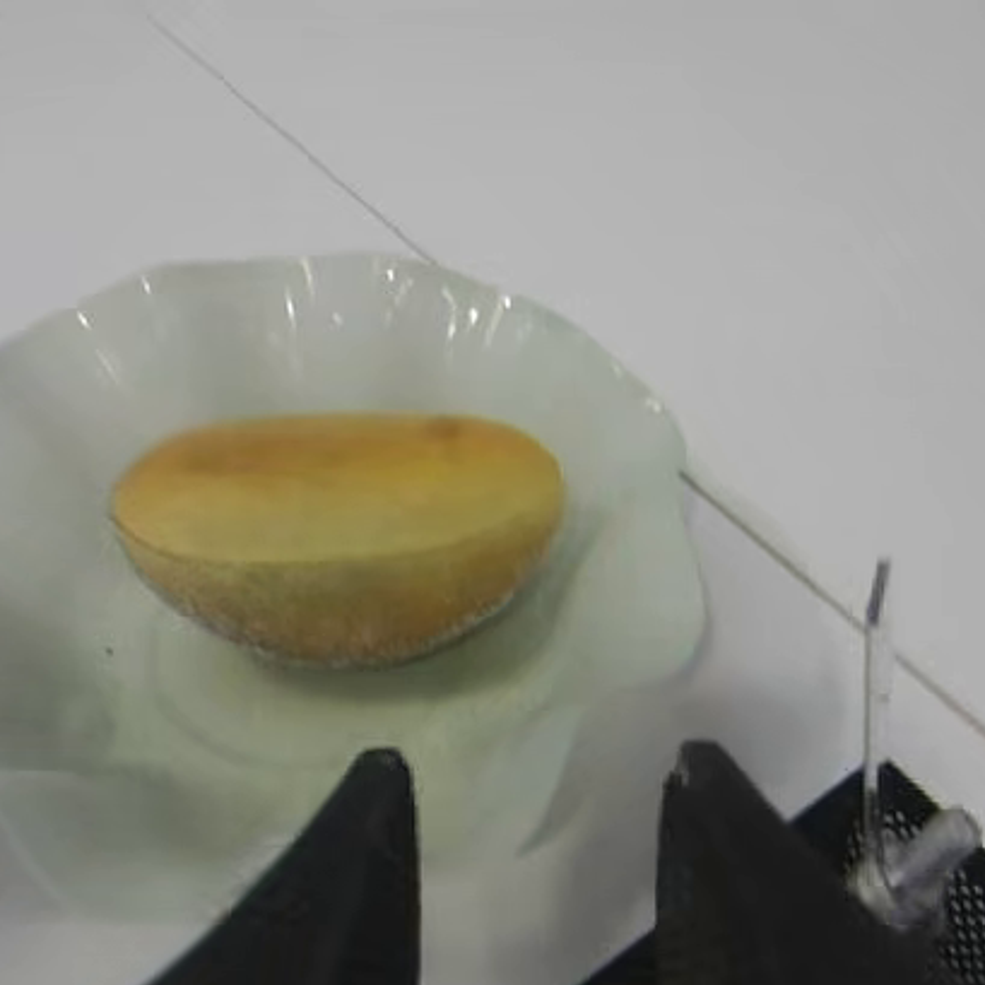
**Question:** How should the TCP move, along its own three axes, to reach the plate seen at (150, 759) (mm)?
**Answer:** left by 100 / down by 113 / forward by 166

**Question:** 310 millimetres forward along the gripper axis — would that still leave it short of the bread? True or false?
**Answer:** false

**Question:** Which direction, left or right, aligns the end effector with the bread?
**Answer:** left

